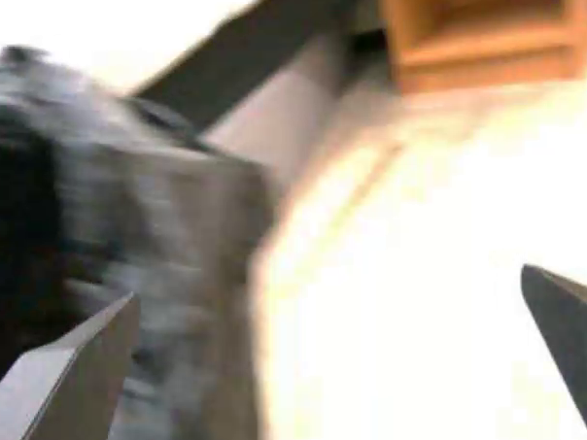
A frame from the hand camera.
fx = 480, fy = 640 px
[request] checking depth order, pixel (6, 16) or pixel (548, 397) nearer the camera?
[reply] Pixel (548, 397).
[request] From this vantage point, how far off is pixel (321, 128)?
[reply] 47.1 inches.
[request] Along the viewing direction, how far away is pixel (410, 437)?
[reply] 19.9 inches.
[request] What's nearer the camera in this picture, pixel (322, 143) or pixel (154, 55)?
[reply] Pixel (154, 55).
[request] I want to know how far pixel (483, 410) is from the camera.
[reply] 19.6 inches.
